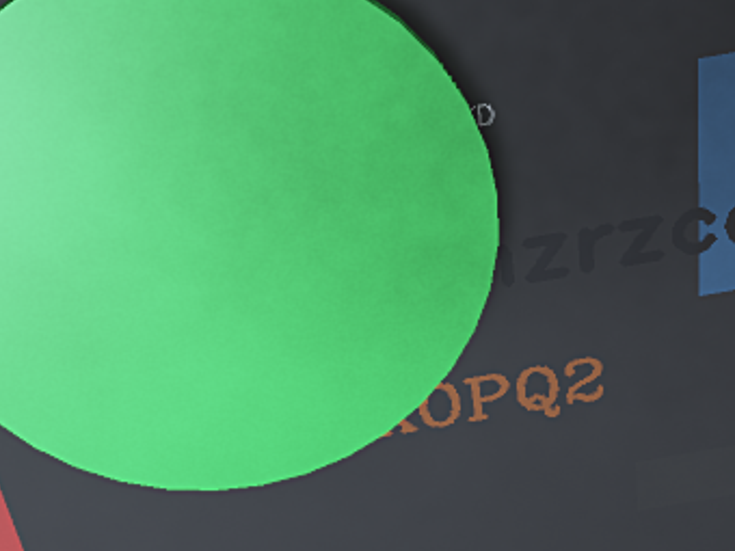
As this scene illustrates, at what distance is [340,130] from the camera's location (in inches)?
8.18

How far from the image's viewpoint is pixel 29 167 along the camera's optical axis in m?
0.206

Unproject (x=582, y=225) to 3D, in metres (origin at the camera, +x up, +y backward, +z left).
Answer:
(0.009, -0.225, -0.038)

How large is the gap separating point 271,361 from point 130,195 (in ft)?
0.133

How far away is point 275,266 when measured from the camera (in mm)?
219

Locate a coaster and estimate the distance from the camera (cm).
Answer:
(195, 217), 21.3 cm

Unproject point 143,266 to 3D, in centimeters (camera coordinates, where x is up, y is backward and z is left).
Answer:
(0.2, -21.6, 3.8)

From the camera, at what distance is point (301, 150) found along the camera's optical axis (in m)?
0.209

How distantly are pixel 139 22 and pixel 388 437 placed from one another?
0.305 feet

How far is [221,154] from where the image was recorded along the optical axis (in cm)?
20.8

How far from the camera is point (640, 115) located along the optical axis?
21.6 cm

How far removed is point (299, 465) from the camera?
0.786ft

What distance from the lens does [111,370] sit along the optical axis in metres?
0.225
